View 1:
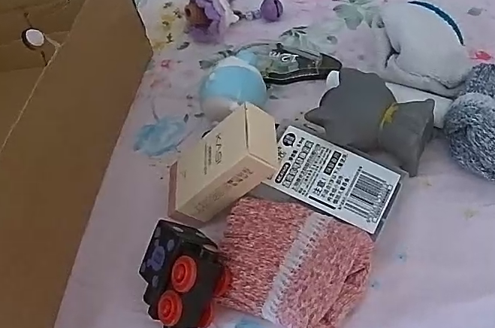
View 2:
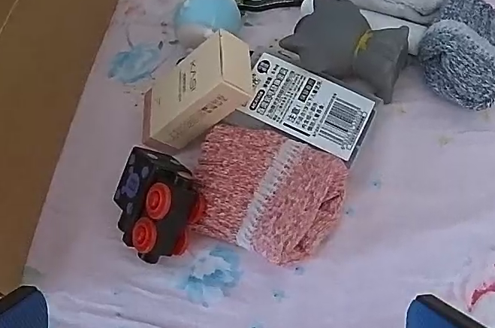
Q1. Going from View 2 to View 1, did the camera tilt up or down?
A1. up

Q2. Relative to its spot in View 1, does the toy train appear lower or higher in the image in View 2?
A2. higher

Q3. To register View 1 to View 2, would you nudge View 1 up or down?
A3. up

